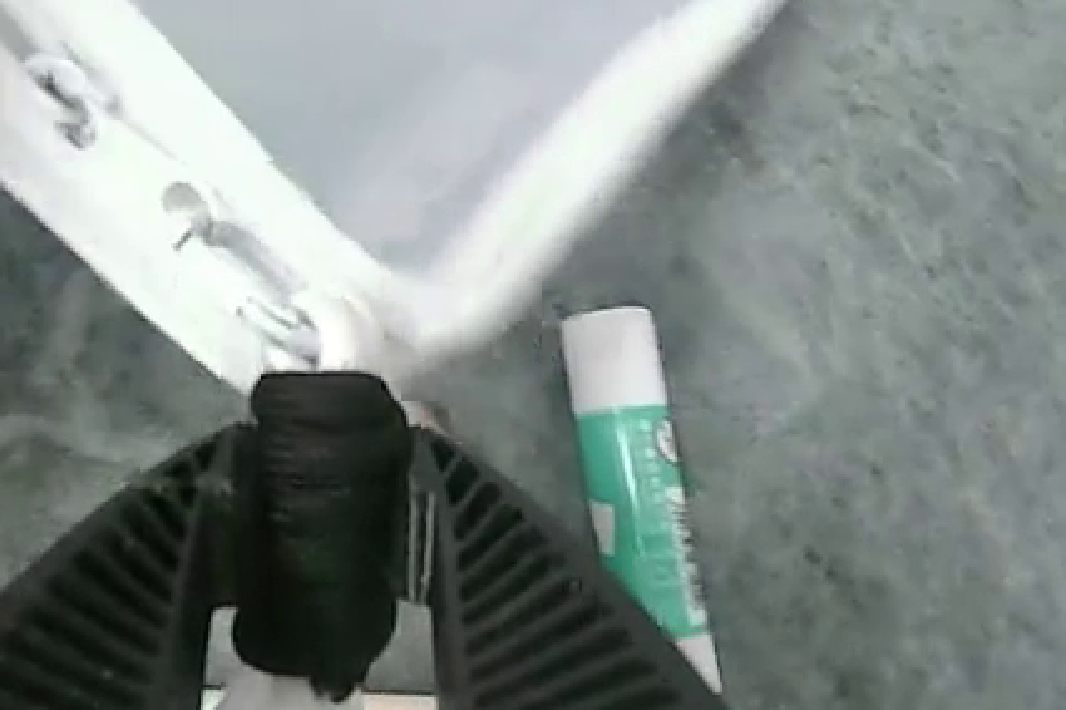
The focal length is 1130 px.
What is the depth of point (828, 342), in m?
0.266
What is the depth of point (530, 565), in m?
0.108
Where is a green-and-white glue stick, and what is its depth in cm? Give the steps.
Pixel: (645, 492)
Endpoints: (591, 513), (685, 495)
Size in pixels = √((685 − 591)² + (513 − 495)²) = 96 px
Real size ≈ 2.0 cm
Depth = focal length × real size / size in pixels = 1130 × 2.0 / 96 = 23.5 cm
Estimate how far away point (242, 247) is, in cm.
14.6
